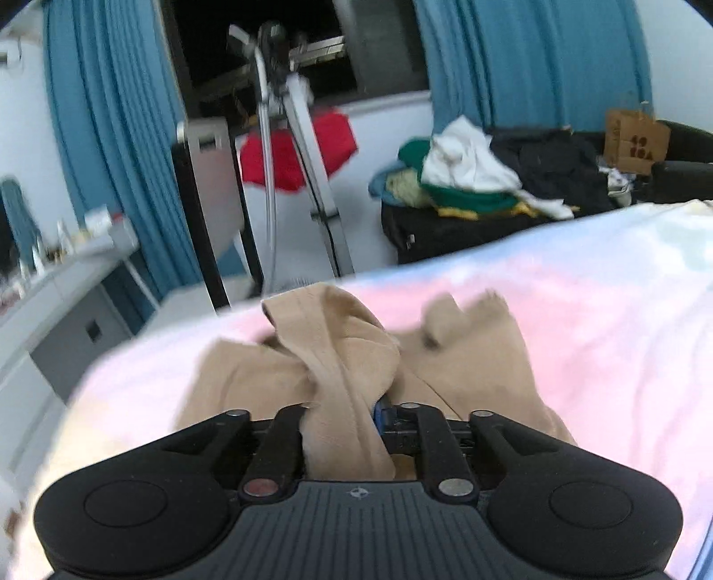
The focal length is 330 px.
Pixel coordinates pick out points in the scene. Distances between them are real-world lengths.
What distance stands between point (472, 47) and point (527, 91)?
0.944 feet

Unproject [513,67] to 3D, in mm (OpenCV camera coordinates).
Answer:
(630, -981, 963)

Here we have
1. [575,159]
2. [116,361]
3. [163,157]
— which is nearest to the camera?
[116,361]

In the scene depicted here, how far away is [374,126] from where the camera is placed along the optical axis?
1.284 metres

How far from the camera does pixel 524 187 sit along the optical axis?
787 mm

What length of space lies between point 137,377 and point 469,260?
1.299 feet

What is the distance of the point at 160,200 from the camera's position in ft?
4.936

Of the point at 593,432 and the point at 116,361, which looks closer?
the point at 593,432

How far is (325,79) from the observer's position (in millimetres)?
1374

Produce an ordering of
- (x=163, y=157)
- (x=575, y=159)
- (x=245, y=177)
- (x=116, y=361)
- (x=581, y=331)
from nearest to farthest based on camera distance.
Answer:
(x=581, y=331) < (x=116, y=361) < (x=575, y=159) < (x=245, y=177) < (x=163, y=157)

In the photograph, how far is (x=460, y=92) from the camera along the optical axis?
3.487 feet

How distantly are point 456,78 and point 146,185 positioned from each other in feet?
5.356

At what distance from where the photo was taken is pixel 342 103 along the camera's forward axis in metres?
1.285

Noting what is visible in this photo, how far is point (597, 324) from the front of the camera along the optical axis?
22.8cm

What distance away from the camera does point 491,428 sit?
83 millimetres

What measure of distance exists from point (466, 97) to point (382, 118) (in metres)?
0.378

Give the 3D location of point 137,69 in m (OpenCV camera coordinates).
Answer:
(-1.140, -1.251, 1.088)

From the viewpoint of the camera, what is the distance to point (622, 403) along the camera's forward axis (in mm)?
168

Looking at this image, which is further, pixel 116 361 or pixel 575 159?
pixel 575 159

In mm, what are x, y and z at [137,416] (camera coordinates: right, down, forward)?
(-214, 103, 262)

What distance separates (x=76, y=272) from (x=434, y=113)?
1.684 metres

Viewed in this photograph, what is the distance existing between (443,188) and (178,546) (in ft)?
3.171

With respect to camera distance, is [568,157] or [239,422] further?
[568,157]
